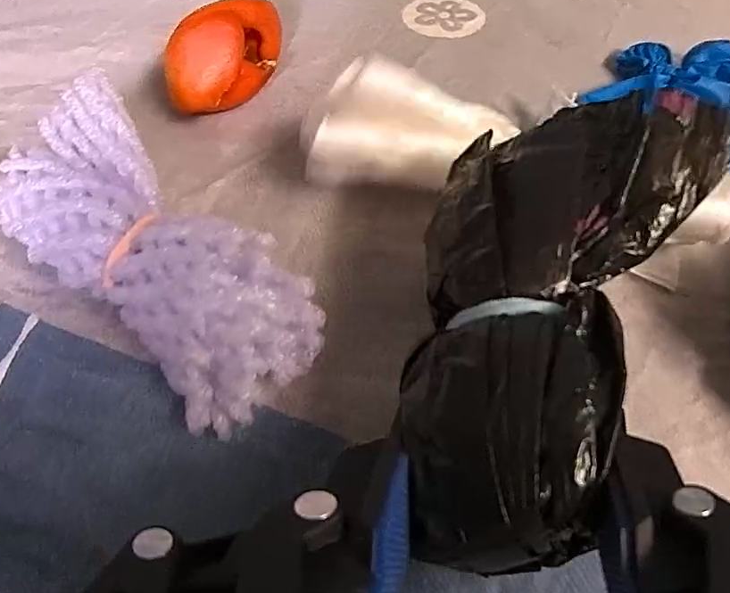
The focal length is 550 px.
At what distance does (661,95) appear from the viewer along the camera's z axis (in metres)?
0.115

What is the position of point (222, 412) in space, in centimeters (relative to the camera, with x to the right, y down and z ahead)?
(-3.8, 3.0, 13.7)

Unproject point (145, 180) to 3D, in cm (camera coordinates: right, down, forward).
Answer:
(-6.9, -3.3, 15.6)

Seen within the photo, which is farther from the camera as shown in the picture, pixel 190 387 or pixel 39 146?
pixel 39 146

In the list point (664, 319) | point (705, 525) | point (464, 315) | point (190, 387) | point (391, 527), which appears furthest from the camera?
point (664, 319)

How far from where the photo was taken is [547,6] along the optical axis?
0.272 metres

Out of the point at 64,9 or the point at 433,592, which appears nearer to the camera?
the point at 433,592

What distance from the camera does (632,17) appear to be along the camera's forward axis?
270 mm

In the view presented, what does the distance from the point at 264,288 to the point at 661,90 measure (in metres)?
0.110

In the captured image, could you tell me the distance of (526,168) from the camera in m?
0.119

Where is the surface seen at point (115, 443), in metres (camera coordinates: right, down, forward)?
(-0.073, 0.041, 0.141)

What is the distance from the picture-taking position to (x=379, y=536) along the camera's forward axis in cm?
7.8

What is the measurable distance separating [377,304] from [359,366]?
2.2 centimetres

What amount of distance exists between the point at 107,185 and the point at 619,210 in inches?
5.56

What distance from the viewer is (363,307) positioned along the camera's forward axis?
0.169 metres

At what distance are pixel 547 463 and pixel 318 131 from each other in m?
0.130

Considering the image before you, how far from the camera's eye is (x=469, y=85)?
230 millimetres

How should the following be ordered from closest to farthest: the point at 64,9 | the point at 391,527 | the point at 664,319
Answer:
the point at 391,527, the point at 664,319, the point at 64,9

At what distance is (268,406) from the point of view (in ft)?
0.494

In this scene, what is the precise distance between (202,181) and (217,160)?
0.012 m

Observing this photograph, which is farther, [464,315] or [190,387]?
[190,387]

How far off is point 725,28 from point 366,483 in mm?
357

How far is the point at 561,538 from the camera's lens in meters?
0.083
